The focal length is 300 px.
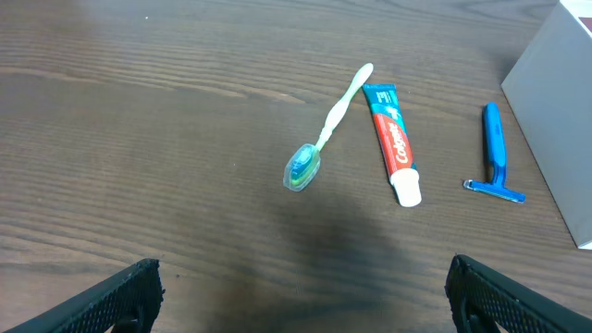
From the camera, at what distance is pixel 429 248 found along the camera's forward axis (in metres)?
0.215

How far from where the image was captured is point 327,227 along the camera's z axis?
8.82 inches

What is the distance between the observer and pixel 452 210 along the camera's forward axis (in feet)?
0.768

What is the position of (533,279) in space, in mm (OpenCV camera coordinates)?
(160, 77, 203)

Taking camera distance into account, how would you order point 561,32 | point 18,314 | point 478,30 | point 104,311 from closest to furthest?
point 104,311 < point 18,314 < point 561,32 < point 478,30

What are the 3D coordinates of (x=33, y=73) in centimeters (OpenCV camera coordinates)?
(-29.1, -10.3, 32.7)

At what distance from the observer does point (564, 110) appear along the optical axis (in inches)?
9.22

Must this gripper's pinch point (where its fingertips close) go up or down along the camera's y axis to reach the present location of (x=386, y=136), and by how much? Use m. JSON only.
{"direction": "up", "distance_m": 0.060}

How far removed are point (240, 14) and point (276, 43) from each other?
0.087 meters

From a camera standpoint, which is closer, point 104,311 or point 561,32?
point 104,311

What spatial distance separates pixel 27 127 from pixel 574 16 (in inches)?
18.90

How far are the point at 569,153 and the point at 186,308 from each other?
29.9cm

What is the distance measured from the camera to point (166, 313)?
0.613ft

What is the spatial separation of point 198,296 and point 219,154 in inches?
4.63

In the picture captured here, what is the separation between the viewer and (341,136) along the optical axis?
10.96 inches

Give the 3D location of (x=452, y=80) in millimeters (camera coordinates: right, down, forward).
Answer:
(172, -97, 332)

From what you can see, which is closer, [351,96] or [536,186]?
[536,186]

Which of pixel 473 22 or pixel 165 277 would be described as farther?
pixel 473 22

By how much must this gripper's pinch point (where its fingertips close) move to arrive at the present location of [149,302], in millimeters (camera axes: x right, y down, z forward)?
(-44, 8, -4)

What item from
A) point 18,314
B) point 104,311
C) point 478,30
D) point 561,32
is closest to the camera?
point 104,311

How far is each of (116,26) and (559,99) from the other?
1.606 feet

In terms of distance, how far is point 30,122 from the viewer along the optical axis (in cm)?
28.3

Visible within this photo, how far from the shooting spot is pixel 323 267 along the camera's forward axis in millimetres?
206

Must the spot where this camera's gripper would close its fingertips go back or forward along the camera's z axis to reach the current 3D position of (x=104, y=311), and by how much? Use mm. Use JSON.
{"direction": "back", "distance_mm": 23}

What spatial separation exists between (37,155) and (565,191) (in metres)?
0.436

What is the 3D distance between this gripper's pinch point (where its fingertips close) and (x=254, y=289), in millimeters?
115

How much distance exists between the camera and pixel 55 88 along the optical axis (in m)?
0.313
